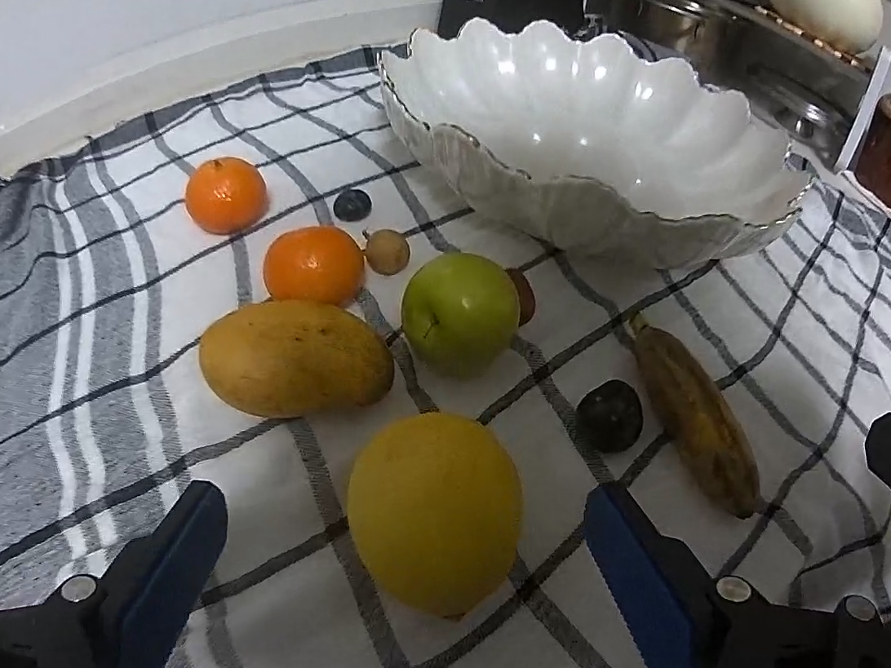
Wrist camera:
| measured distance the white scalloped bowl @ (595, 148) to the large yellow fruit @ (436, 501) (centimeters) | 31.2 |
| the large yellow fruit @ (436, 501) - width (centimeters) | 5.1 |
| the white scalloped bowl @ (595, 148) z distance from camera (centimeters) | 33.9 |
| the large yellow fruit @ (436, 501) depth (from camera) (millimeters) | 135 |
